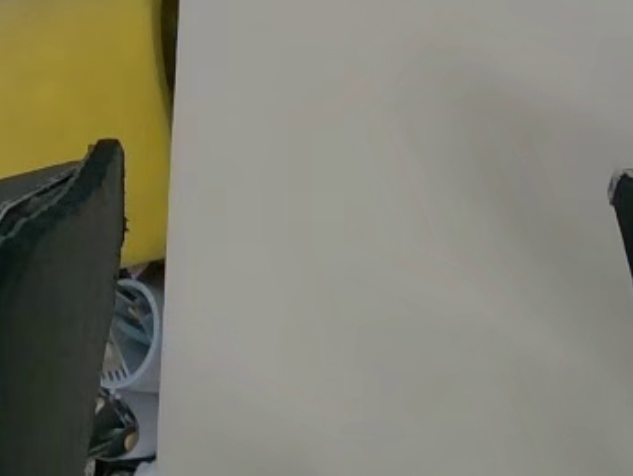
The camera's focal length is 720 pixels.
Along the camera's viewing axis, the spot at 74,425 is 77 millimeters out.
Along the camera's viewing axis, the spot at 26,227 is 68 millimeters out.
Along the camera's viewing axis, the spot at 32,275 is 66 millimeters out.
Along the camera's viewing axis, the spot at 6,288 is 62 millimeters out.
Along the camera's viewing axis, the spot at 632,218 is 96 millimeters out.
The spot at 74,425 and the spot at 26,227 are 22 millimeters apart.
In the real scene, the spot at 32,275 and the spot at 6,288 are separated by 4 millimeters, point to point.
